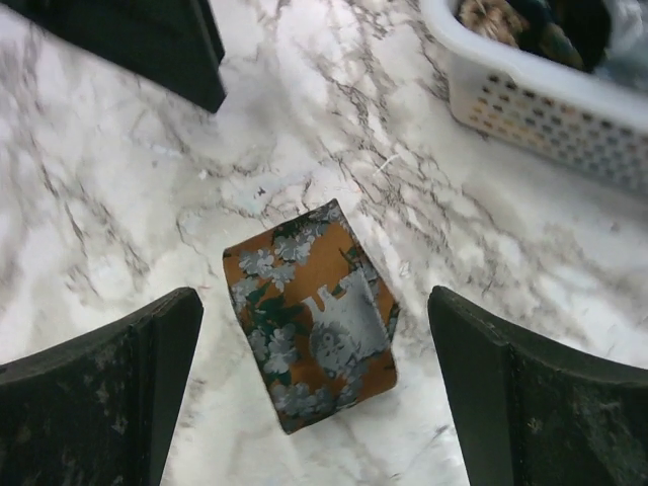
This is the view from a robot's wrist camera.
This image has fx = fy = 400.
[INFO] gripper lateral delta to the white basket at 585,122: 146 mm right
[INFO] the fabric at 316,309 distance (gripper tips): 50 mm
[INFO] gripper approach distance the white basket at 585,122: 106 mm
